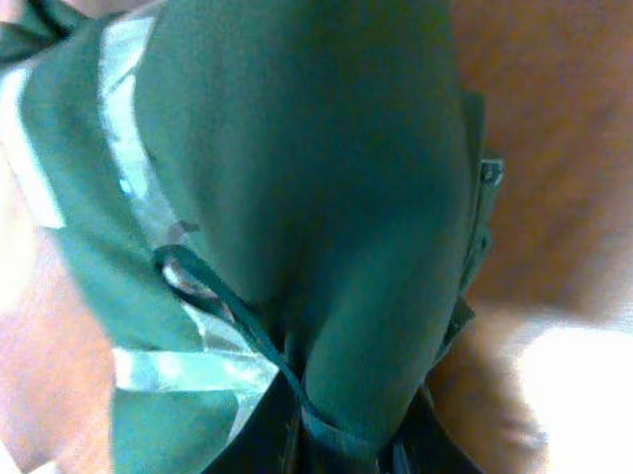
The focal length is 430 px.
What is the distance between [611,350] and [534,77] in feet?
0.197

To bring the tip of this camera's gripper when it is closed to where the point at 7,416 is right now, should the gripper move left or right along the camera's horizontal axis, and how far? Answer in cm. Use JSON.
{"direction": "left", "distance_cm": 17.7}

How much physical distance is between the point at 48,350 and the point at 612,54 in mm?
239

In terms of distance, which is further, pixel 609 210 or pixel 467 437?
pixel 467 437

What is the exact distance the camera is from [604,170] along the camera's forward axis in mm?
80

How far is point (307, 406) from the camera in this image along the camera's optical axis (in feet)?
0.232

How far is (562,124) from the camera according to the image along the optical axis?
3.20 inches

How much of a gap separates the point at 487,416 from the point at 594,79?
0.081 metres

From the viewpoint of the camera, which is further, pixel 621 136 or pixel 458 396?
pixel 458 396

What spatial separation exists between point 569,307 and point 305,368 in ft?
0.195

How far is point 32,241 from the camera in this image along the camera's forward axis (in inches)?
7.44

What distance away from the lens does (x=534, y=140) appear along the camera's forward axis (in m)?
0.084

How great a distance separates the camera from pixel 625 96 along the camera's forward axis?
75 mm

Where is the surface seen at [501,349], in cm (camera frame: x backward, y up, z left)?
(-9.9, -2.7, -4.4)

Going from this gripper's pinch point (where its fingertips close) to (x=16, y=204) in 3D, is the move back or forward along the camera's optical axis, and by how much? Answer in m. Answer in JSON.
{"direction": "forward", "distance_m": 0.093}

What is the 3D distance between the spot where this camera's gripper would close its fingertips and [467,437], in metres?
0.041

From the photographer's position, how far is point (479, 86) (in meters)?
0.087

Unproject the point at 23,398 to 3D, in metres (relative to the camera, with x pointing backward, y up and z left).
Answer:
(-0.232, -0.084, 0.152)

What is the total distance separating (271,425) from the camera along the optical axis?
0.065 m

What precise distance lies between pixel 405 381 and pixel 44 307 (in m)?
0.185

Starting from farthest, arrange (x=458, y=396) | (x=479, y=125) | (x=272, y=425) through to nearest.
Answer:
(x=458, y=396)
(x=479, y=125)
(x=272, y=425)

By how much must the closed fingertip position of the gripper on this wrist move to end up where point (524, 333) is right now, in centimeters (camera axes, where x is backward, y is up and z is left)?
(-0.1, 1.2, -4.2)

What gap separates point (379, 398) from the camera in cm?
7.0

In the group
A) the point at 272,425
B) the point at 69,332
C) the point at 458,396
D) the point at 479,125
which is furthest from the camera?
the point at 69,332

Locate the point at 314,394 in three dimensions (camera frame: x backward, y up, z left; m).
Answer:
(-0.072, -0.026, 0.000)

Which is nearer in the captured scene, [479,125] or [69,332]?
[479,125]
